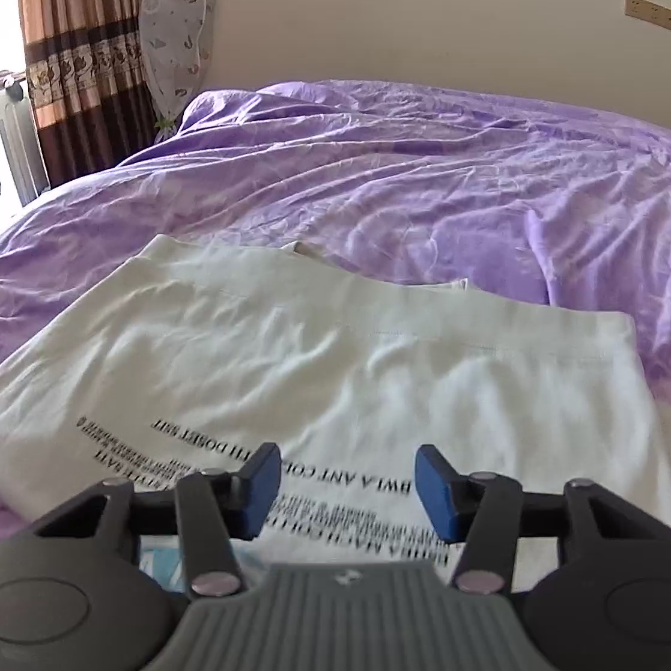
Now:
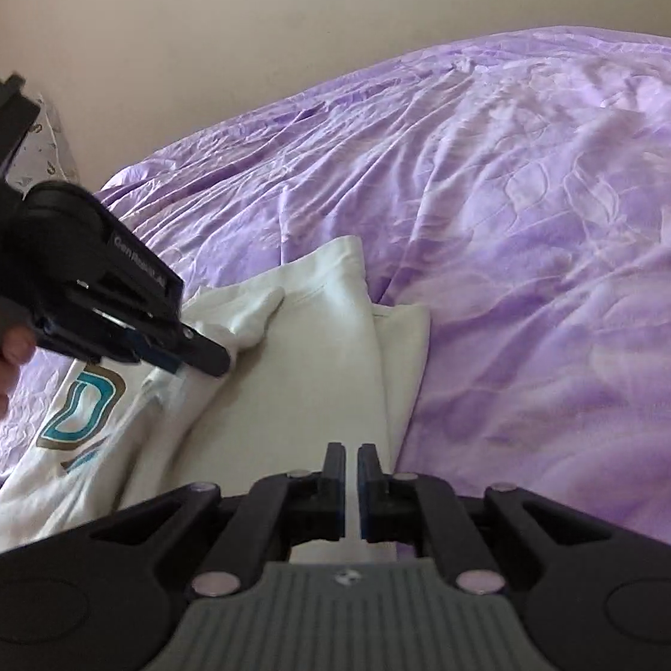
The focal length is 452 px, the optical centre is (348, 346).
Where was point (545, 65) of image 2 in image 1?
out of view
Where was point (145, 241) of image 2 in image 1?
[358, 183]
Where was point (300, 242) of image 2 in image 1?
[564, 286]
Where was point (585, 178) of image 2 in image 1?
out of view
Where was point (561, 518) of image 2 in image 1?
on the gripper
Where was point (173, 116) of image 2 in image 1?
[332, 48]
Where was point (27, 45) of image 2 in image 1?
out of view
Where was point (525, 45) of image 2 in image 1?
out of view
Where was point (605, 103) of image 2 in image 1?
out of view
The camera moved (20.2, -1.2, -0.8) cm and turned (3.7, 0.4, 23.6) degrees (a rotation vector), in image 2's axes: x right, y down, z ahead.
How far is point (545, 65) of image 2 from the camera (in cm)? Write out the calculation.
Same point in image 1: out of view, so can't triangulate
Depth by eye ≈ 53.6 cm
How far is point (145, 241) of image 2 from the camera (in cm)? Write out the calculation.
Same point in image 1: (358, 183)
Lens distortion: too large to triangulate
Depth by eye ≈ 54.4 cm
